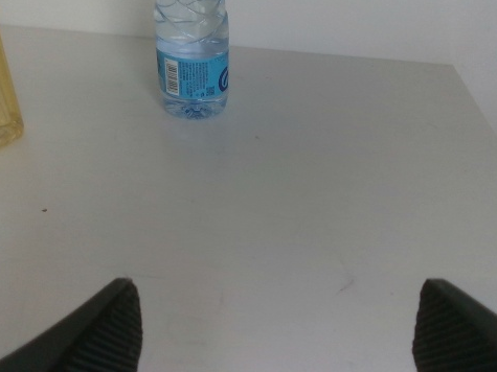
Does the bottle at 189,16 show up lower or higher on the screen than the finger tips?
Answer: higher
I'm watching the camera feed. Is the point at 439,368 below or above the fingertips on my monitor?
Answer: below
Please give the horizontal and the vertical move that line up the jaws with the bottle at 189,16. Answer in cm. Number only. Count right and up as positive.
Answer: (-6.3, +6.9)
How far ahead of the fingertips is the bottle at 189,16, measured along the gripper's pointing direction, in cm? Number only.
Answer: 32.5
